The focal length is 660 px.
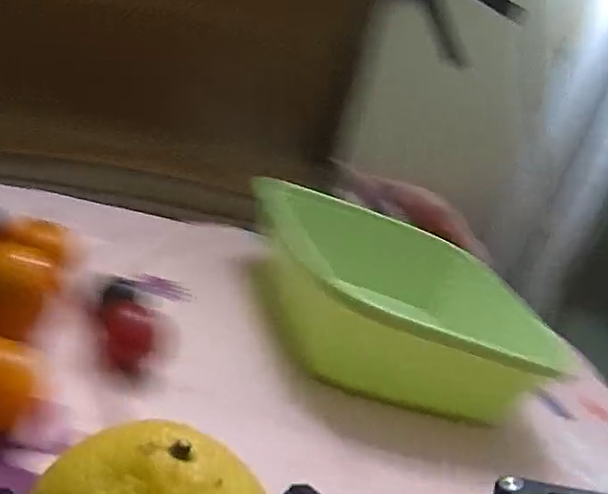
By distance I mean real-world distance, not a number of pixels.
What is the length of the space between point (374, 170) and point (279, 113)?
0.139 m

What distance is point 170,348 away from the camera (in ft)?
0.956

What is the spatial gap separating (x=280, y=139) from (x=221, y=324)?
25.5 centimetres

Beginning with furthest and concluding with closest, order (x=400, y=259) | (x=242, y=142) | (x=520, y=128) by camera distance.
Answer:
(x=520, y=128)
(x=242, y=142)
(x=400, y=259)

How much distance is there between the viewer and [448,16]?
1.958ft

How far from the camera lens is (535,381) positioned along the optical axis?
333mm

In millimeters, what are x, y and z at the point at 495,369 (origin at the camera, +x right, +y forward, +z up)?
(98, 321, -58)

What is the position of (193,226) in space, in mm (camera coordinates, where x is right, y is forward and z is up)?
(-72, 434, 14)

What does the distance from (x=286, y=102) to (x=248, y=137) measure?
0.043 m

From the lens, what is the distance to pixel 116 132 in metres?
0.479

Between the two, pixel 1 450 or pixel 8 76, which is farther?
pixel 8 76

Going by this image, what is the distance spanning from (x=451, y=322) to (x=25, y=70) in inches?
13.68

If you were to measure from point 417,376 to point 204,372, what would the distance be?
10.6 centimetres

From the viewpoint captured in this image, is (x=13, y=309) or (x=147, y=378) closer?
(x=13, y=309)

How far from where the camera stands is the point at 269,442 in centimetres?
26.3

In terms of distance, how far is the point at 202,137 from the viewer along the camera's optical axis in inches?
20.32

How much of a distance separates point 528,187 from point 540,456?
41.9cm

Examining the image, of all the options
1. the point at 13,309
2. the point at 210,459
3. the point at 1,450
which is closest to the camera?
the point at 210,459

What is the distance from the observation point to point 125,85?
46.9 centimetres

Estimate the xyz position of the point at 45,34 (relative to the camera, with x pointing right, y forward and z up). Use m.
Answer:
(-0.173, 0.425, 0.155)

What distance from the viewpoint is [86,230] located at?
0.364m

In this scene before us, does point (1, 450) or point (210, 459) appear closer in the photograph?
point (210, 459)

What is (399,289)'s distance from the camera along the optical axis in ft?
1.581
